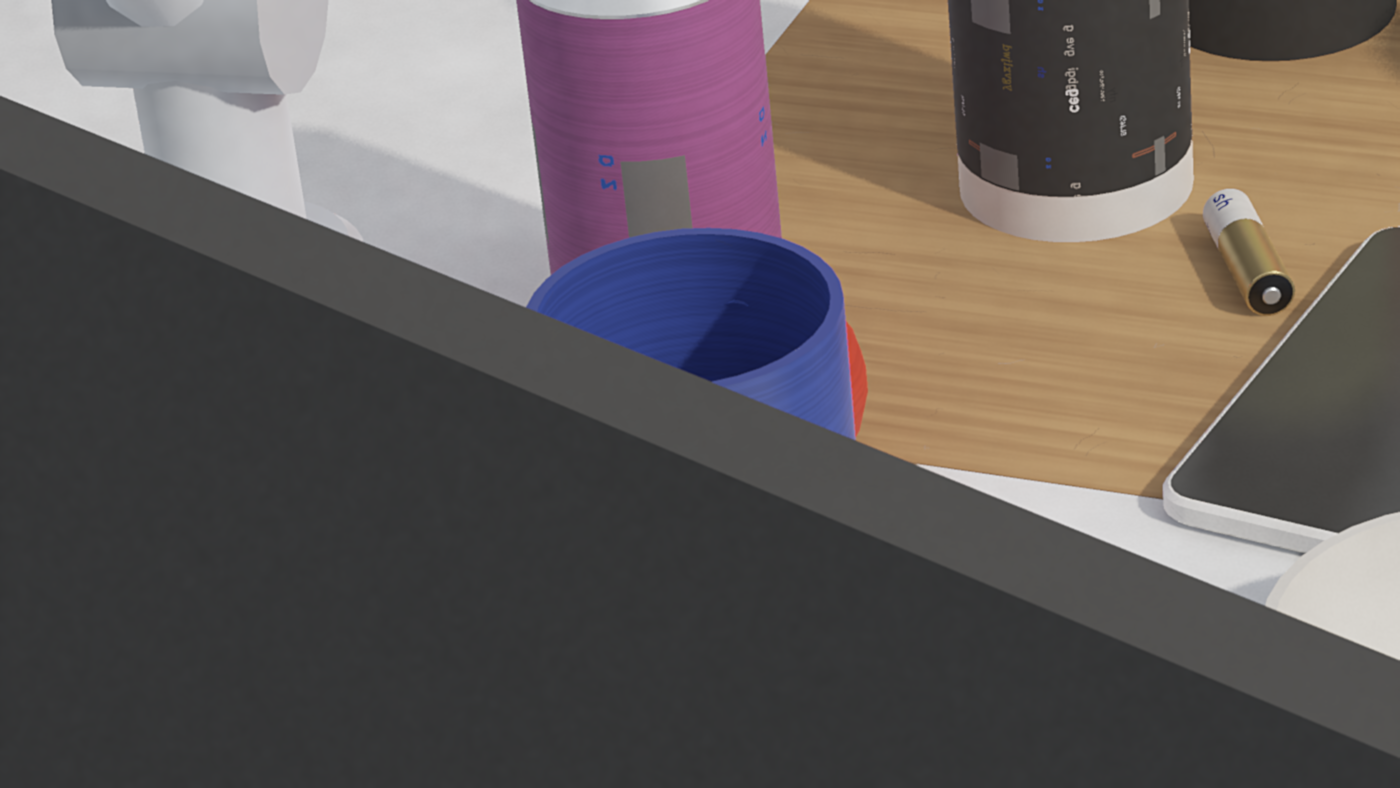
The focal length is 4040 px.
What distance is there between the surface at (1104, 183) and the battery located at (1248, 252)?
=> 53 mm
What distance is there between the surface at (741, 391) and the surface at (129, 135)?
=> 433 mm
What distance is there between the surface at (565, 488) and the surface at (1262, 461)?
=> 397 mm
